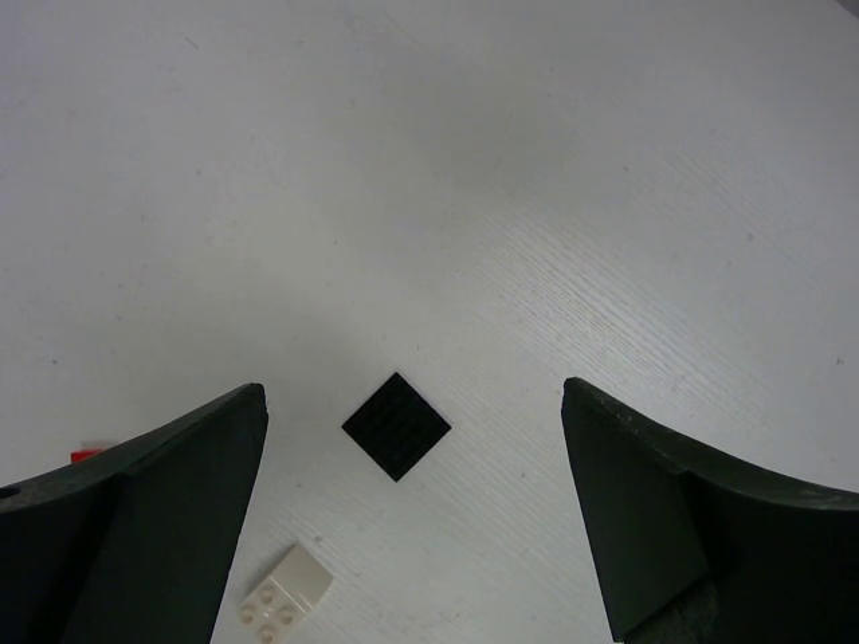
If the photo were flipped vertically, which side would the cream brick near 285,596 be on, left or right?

left

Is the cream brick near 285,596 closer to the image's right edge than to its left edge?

no

